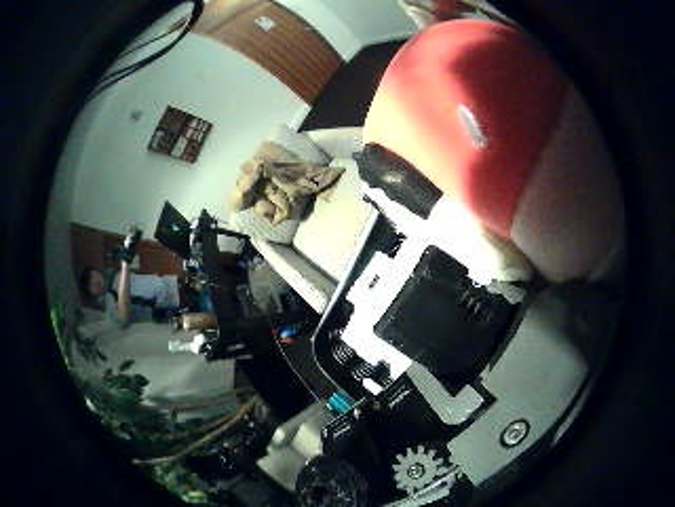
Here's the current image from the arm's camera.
Operator: Which sits in front relative to the camera, pixel [226, 241] or pixel [247, 385]?
Robot: pixel [247, 385]
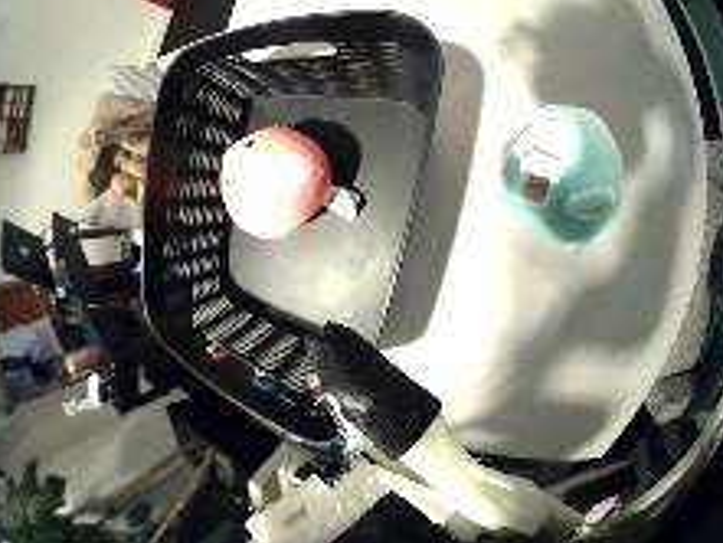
Operator: Which sits in front relative to the camera, pixel [201, 276] or pixel [148, 217]?
Robot: pixel [148, 217]
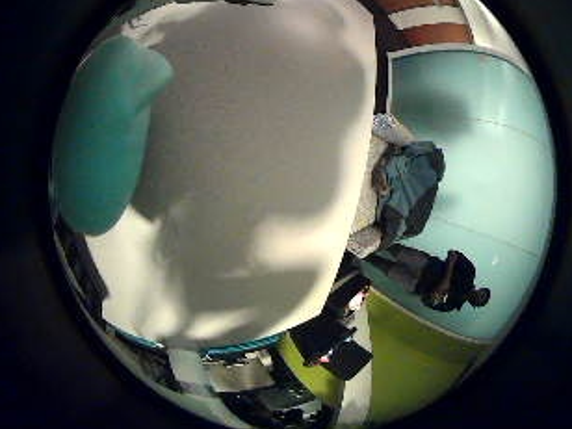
Operator: Which sits in front relative to the camera, pixel [290, 158] or pixel [415, 90]?
Robot: pixel [290, 158]
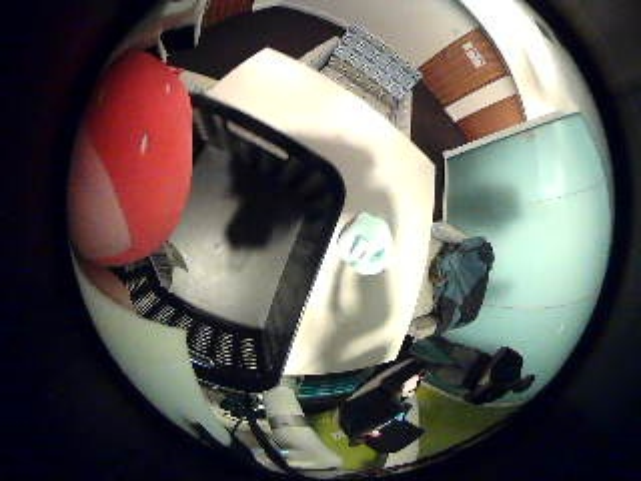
Operator: Which sits in front relative to the camera, pixel [383, 191] or pixel [349, 253]?
Robot: pixel [349, 253]
